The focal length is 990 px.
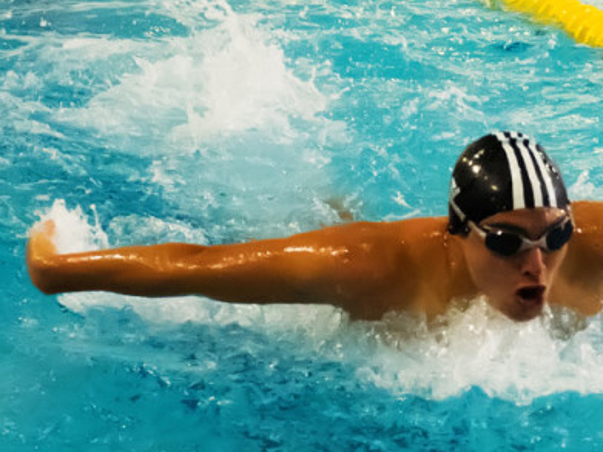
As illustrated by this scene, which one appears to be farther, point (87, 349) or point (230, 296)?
point (87, 349)

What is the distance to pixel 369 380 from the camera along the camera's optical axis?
3.19 metres

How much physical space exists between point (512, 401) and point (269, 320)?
90cm

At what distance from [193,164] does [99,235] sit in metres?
0.92

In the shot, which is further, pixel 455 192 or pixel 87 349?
pixel 87 349

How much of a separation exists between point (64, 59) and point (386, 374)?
373 centimetres

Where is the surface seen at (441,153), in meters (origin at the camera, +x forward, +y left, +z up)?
(4.78, -0.68, 0.35)

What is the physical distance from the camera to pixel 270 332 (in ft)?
11.2

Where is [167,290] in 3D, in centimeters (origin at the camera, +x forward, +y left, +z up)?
(278, 37, -18)

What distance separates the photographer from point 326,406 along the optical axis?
311 cm

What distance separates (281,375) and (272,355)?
107 millimetres

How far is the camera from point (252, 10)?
7030 mm

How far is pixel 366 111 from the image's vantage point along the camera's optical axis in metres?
5.25

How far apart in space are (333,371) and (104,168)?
1.94m

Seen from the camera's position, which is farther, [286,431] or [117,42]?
[117,42]

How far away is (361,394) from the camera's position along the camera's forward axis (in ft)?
10.3

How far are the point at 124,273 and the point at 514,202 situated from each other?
3.56 ft

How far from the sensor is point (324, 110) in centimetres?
530

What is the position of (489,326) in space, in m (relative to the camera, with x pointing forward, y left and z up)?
(3.09, -0.60, -0.32)

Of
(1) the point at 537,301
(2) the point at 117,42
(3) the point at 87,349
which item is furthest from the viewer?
(2) the point at 117,42

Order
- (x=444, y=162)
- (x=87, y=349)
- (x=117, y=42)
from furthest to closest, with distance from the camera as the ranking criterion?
(x=117, y=42) → (x=444, y=162) → (x=87, y=349)

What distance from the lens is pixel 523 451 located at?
2.93 metres

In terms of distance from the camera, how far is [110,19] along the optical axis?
22.8 feet
